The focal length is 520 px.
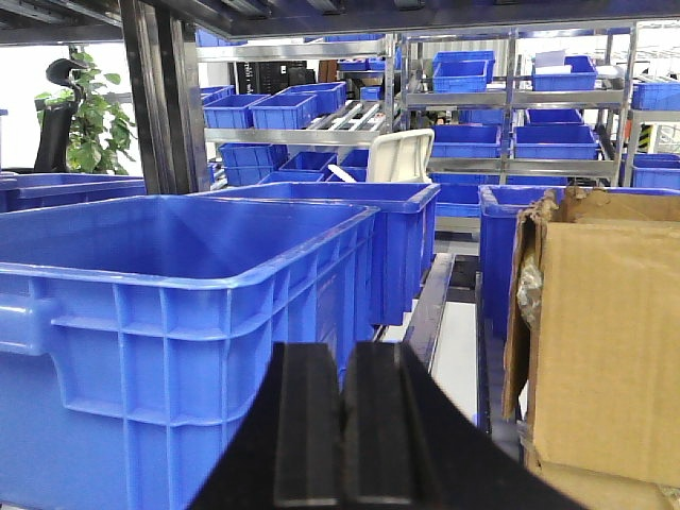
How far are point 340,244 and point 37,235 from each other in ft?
1.003

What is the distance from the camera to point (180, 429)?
0.968ft

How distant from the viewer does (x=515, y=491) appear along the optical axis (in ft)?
0.228

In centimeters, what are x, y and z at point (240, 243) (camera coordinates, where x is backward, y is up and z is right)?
(-71.2, -0.6, -13.6)

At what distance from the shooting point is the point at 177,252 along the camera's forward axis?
0.722 meters

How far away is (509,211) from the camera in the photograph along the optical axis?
0.681 m

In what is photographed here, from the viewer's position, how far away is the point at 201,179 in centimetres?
88.8

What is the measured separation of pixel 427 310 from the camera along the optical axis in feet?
2.381

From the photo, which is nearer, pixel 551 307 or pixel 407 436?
pixel 407 436

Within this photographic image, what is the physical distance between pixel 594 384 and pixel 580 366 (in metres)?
0.013

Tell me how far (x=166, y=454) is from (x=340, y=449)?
251 millimetres

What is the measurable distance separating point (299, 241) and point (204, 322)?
39.4 cm

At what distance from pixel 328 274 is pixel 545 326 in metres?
0.185

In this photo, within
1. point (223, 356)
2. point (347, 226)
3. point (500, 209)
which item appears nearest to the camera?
point (223, 356)

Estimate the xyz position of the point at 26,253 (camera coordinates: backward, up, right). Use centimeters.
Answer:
(-51.2, -1.4, -30.4)

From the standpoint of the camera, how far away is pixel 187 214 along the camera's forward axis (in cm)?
72.0

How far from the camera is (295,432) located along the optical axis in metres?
0.086

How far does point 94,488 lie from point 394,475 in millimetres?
300

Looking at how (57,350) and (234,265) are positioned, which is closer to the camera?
(57,350)

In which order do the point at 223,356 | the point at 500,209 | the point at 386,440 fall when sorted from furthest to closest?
the point at 500,209
the point at 223,356
the point at 386,440

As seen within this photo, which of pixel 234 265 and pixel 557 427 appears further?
pixel 234 265

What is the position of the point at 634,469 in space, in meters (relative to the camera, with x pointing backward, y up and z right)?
(-0.315, -0.136, 0.174)

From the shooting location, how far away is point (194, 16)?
36.02 inches
